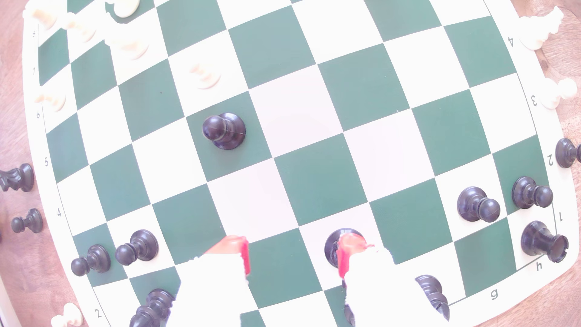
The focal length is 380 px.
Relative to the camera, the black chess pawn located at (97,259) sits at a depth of 19 cm.
